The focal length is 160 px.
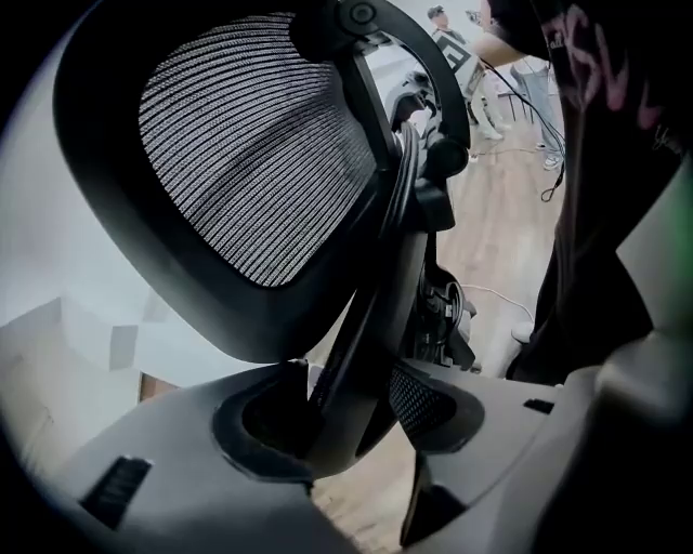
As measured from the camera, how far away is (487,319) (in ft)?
2.515

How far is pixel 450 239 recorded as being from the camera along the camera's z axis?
1.155m

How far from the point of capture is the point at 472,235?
1.038 m

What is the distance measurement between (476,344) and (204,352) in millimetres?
1895

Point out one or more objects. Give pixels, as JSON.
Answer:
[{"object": "mesh", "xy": [250, 150]}]

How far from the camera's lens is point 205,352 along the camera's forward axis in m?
0.988

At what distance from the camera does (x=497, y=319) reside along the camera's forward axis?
0.726 meters

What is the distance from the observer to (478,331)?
2.543 ft

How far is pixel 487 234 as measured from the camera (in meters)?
0.954

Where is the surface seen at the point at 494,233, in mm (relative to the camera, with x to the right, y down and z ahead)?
(1063, -329, 923)

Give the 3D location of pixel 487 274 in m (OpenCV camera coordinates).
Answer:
(0.911, -0.028, 0.867)

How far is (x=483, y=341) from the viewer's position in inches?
28.80
